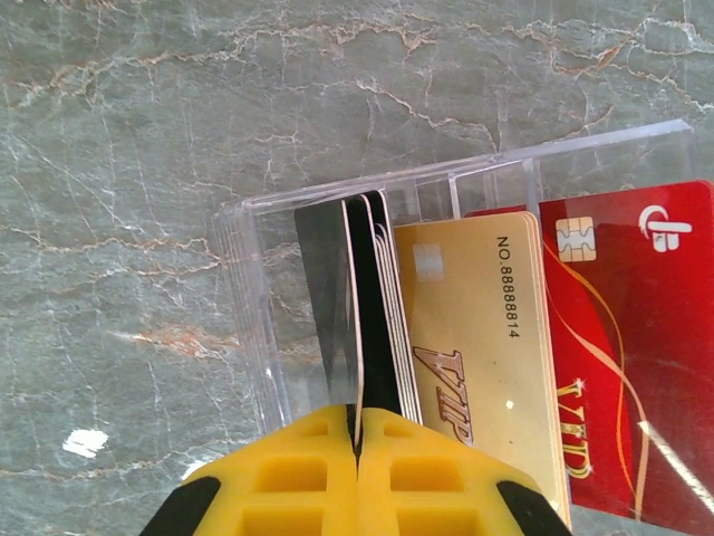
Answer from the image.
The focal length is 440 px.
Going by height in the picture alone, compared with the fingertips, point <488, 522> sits lower.
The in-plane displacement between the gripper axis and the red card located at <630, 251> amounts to 6.3 centimetres right and 3.1 centimetres up.
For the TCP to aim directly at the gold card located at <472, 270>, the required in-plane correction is 2.8 centimetres right and 2.4 centimetres up.
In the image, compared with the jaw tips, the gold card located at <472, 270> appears higher.
